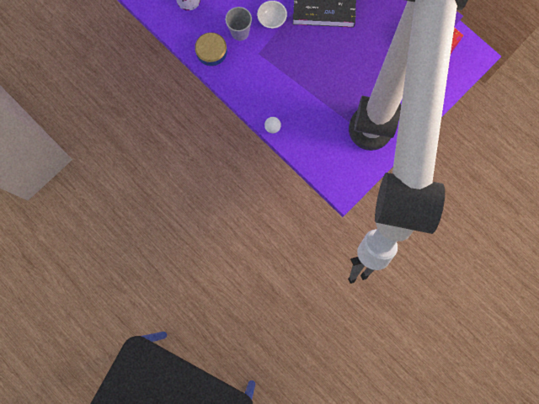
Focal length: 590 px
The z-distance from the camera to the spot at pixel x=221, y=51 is 157 centimeters.
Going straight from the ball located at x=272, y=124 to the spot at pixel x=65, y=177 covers 117 centimeters.
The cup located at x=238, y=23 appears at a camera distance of 161 centimeters.
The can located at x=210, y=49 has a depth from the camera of 157 centimeters.
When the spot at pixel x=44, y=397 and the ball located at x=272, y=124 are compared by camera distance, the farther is the spot at pixel x=44, y=397.
